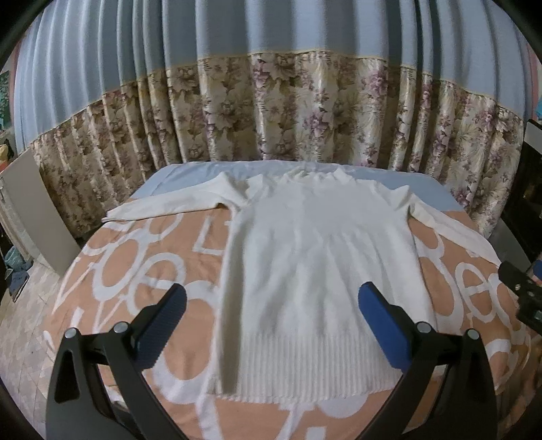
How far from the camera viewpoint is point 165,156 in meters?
0.86

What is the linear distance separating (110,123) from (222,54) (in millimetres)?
662

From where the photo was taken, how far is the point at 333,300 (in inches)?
10.82

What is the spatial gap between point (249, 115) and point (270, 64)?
0.843 ft

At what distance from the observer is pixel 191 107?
0.77 metres

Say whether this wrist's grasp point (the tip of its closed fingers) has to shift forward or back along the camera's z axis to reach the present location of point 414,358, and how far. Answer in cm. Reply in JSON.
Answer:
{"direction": "back", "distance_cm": 8.3}

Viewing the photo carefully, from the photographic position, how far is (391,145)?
28.63 inches

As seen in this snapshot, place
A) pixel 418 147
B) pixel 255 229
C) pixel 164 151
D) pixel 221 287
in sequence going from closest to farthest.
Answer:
pixel 221 287
pixel 255 229
pixel 418 147
pixel 164 151

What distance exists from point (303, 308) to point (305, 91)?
75.7cm

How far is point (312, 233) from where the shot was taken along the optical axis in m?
0.39

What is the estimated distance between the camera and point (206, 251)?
37.0 centimetres

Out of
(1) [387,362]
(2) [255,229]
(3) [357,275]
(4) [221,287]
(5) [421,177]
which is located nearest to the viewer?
(1) [387,362]

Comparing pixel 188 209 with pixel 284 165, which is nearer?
pixel 188 209

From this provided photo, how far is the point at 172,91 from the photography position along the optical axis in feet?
2.19

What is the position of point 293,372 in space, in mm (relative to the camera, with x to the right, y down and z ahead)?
(26, 177, 198)

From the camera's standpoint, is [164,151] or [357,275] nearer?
[357,275]

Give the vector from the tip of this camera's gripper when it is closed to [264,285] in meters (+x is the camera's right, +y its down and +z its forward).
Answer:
(-0.011, 0.060, 0.170)

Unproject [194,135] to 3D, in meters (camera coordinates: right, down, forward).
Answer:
(-0.351, -0.396, 0.855)

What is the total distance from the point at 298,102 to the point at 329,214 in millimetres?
564

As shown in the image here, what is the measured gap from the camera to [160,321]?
0.08 meters

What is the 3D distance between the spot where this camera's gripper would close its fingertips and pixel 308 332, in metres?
0.16

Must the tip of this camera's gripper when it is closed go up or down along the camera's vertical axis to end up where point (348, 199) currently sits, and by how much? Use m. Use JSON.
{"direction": "up", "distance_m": 0.089}

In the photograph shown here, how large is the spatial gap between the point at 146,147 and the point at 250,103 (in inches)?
21.59

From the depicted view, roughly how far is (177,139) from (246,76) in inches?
16.77

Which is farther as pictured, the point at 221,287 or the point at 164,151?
the point at 164,151

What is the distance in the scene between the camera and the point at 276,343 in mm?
230

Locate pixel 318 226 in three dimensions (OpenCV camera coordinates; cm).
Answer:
(9.3, 0.8, 40.5)
